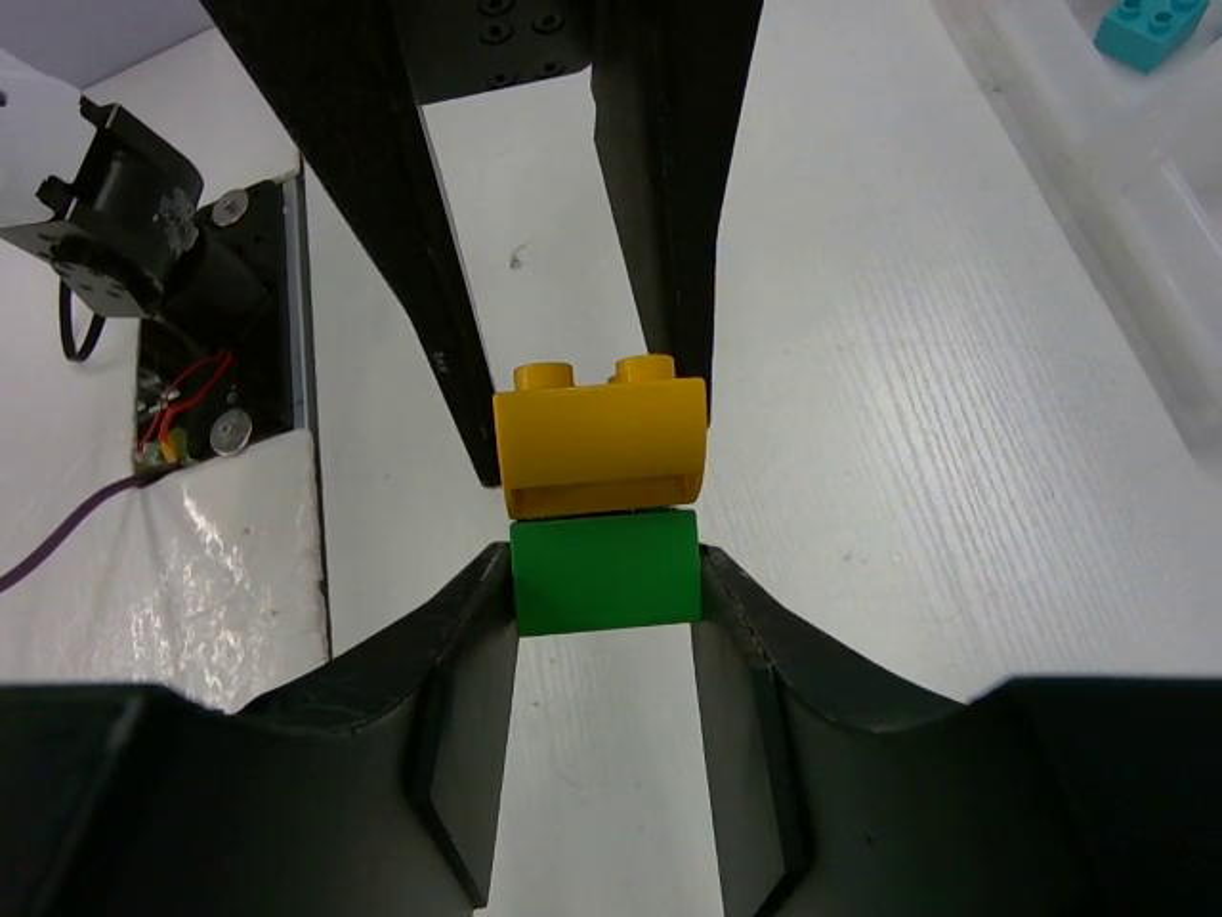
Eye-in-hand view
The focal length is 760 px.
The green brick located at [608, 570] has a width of 19 millimeters.
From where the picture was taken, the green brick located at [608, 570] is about 125 millimeters away.
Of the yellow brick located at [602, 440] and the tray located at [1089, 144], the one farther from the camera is the tray.
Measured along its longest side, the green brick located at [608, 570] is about 31 millimeters.
